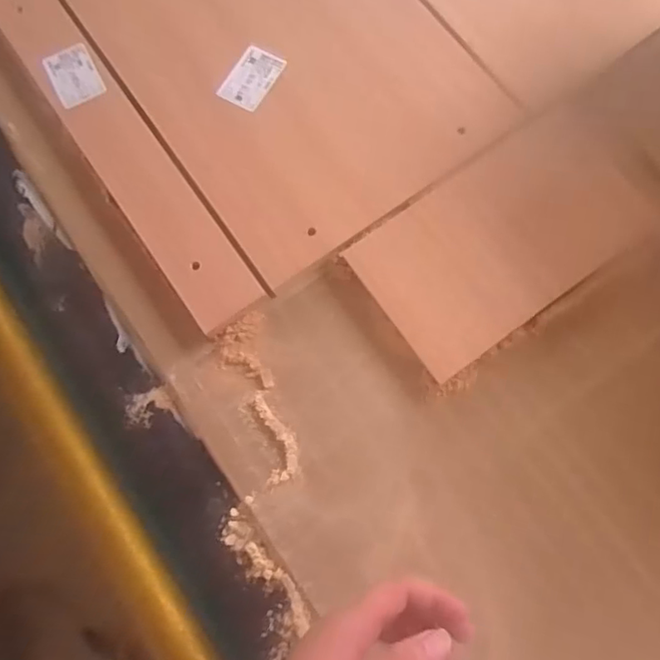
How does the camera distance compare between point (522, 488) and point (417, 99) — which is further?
point (417, 99)

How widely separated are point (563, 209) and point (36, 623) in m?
1.88

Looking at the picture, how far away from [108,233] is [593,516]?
463 mm

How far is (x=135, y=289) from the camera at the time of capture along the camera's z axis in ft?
1.67

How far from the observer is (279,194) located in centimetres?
49.1

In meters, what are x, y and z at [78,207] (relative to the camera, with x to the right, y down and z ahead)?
(-0.218, -0.110, 0.534)

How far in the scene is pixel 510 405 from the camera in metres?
0.44

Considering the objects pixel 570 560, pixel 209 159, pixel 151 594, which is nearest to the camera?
pixel 570 560

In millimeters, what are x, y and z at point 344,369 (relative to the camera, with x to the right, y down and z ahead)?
(14, 32, 463)

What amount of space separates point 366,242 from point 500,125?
0.16 m

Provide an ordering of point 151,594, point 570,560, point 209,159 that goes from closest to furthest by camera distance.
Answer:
point 570,560 → point 151,594 → point 209,159

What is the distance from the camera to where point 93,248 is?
1.719ft

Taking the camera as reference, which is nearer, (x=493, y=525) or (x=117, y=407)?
(x=493, y=525)

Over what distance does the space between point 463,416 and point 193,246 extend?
26.5 centimetres

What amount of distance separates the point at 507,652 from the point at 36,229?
0.53m

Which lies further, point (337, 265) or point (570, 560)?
point (337, 265)

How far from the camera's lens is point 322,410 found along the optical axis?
0.46 meters

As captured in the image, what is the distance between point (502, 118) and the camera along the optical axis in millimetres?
477

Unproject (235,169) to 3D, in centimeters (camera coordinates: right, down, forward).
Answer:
(-7.9, -14.1, 50.2)

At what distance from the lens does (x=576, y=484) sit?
16.47 inches

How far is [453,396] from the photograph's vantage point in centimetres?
44.4

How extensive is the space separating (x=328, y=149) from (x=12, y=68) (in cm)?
31.5

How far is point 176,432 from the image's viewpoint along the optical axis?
1.590ft
